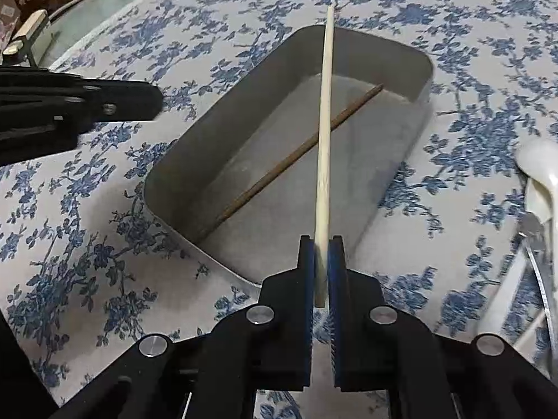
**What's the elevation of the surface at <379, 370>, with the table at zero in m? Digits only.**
0.122

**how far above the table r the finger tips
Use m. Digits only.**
0.080

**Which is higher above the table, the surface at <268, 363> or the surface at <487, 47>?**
surface at <268, 363>

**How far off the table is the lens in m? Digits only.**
0.204

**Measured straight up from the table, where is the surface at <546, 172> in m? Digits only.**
0.018

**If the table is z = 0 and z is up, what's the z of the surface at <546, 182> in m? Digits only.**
0.016

